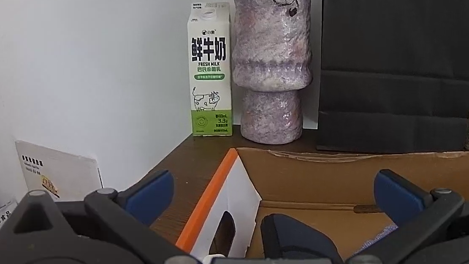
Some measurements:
Operator: Compute the depth of the black paper bag near (399, 14) in camera coordinates.
Robot: 450 mm
Operator: Would you say the milk carton near (210, 18) is wider than 30 mm? True or false?
Robot: True
Operator: Measure longest side of the milk carton near (210, 18).
Robot: 235 mm
